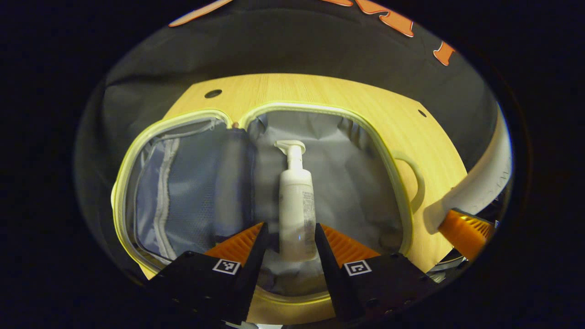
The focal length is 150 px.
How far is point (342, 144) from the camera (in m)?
0.246
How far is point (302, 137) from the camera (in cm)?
25.2
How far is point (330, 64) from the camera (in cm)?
41.2
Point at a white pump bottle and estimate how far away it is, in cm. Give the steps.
Pixel: (295, 194)
Edges: (279, 201), (314, 199)
Apparent span = sqrt((314 - 279)^2 + (201 - 199)^2) = 35 px
Real span ≈ 3.9 cm
Depth = focal length * real span / apparent span = 150 * 3.9 / 35 = 16.7 cm
